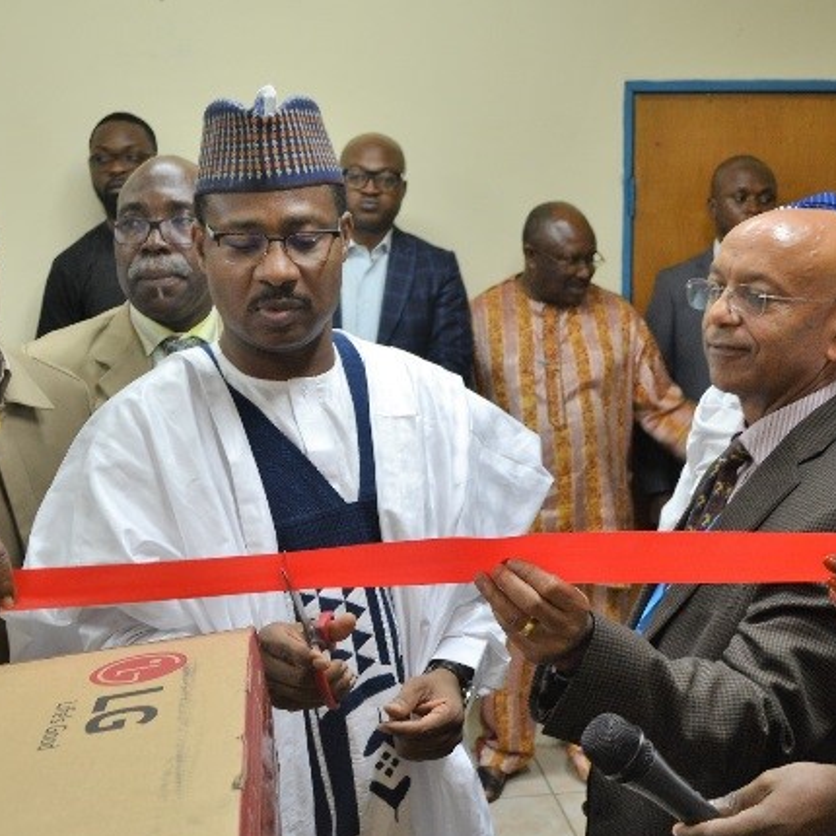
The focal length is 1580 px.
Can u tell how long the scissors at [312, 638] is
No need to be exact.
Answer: 17 cm.
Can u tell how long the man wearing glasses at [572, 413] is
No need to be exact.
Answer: 153 cm.
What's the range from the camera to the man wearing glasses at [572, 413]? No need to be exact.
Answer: 406 cm.
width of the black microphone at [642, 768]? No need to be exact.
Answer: 4 cm.
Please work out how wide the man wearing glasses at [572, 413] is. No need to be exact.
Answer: 56 cm.
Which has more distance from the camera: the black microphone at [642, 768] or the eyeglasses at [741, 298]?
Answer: The eyeglasses.
